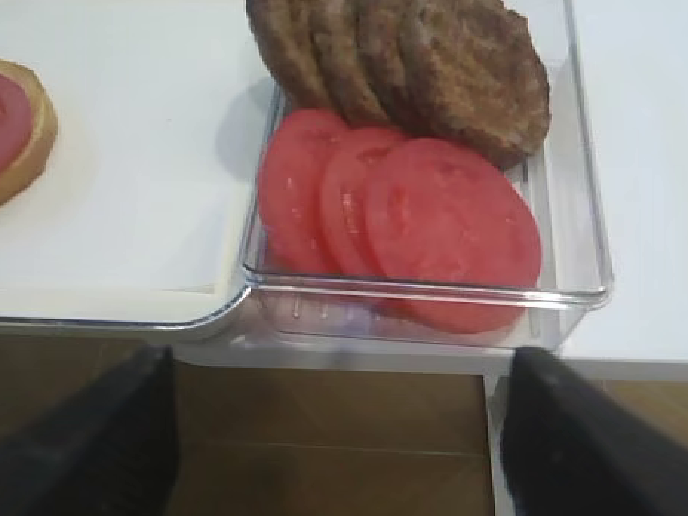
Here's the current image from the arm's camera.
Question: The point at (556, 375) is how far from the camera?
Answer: roughly 106 mm

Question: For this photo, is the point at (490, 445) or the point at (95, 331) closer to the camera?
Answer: the point at (95, 331)

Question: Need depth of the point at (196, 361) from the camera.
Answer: roughly 310 mm

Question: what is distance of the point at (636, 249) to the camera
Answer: roughly 323 mm

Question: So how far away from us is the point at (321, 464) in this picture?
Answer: roughly 1146 mm

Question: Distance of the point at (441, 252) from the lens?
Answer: roughly 283 mm

